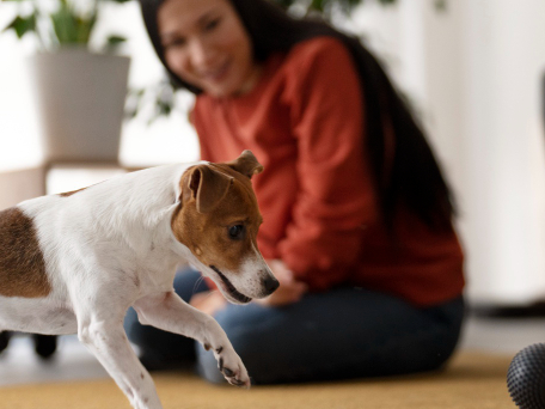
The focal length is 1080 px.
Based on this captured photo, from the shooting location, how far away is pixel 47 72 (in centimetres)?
317

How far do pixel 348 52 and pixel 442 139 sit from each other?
10.6ft

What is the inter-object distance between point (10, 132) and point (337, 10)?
130cm

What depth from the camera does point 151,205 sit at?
4.29 ft

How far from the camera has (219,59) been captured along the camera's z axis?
6.93 feet

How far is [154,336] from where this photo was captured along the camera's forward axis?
2.45 m

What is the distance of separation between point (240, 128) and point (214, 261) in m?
1.01

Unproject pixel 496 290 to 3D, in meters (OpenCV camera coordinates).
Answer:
(1.09, 0.42, 5.19)

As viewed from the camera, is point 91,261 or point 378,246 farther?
point 378,246

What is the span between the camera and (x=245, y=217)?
126 centimetres

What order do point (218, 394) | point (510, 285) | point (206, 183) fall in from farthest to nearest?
point (510, 285) → point (218, 394) → point (206, 183)

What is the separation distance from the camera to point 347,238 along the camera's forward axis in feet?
6.92

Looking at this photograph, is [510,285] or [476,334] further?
[510,285]

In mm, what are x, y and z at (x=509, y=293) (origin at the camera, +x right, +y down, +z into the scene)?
(1140, 427, 5102)

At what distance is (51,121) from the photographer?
315 cm

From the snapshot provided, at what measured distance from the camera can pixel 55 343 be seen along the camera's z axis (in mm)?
3070

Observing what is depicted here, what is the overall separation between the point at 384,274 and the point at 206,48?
594mm

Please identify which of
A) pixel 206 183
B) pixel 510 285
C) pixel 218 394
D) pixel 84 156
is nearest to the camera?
pixel 206 183

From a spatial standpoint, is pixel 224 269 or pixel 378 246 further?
pixel 378 246

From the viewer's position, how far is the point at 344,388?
81.4 inches

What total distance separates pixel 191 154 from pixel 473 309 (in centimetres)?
130

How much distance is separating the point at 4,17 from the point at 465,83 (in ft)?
7.50

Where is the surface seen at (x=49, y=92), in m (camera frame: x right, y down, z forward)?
(-0.63, -0.31, 3.16)
